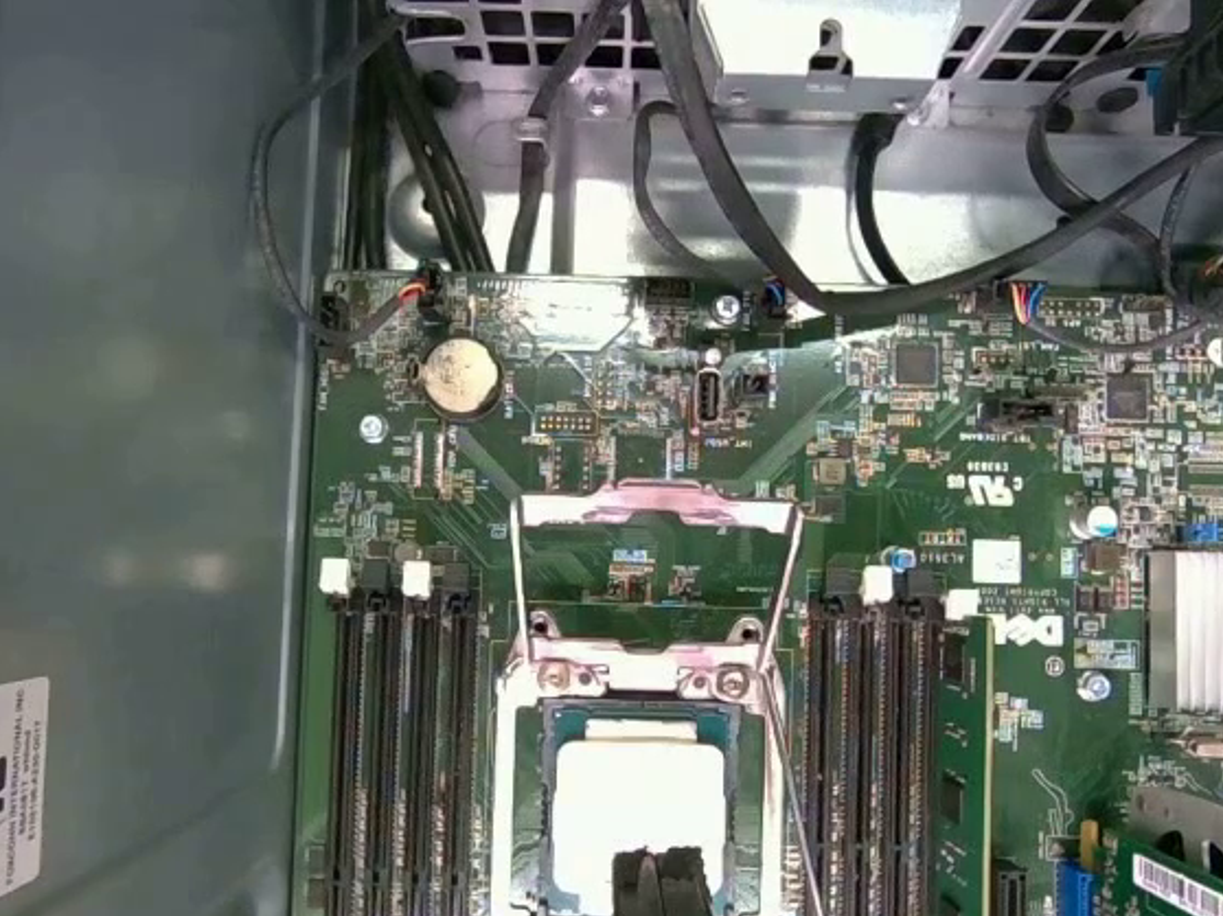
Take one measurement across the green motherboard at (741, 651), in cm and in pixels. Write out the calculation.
True span ≈ 22.6 cm
Edges: (304, 641), (1150, 661)
Span in pixels = √((1150 − 304)² + (661 − 641)²) = 846 px
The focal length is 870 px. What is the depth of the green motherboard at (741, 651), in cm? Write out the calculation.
Depth = focal length × true span ÷ span in pixels = 870 × 22.6 ÷ 846 = 23.2 cm
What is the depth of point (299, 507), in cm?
22.8
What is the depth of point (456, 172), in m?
0.248
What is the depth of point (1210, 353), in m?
0.236
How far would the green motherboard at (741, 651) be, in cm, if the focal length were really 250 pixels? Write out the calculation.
Depth = focal length × true span ÷ span in pixels = 250 × 22.6 ÷ 846 = 6.7 cm
